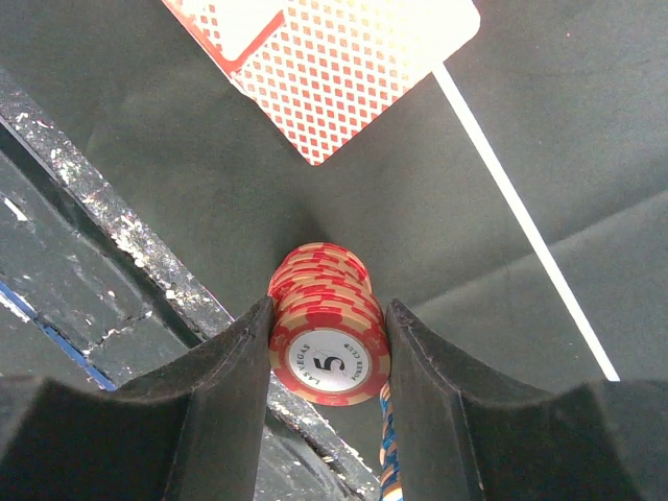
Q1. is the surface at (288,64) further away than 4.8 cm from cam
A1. yes

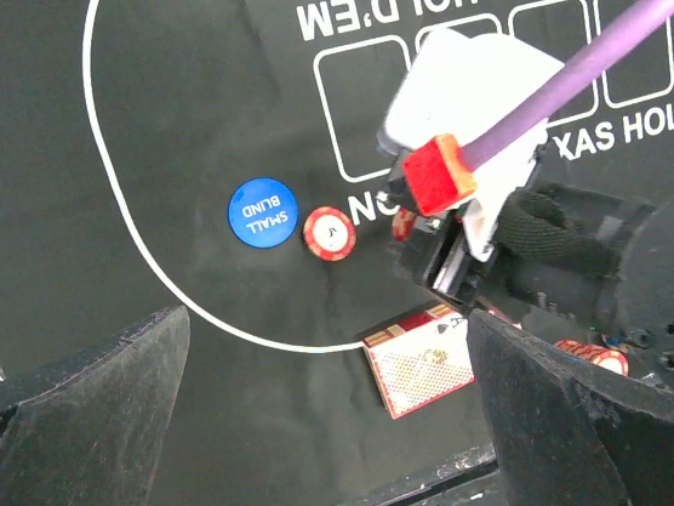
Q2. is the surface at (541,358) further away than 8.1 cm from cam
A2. yes

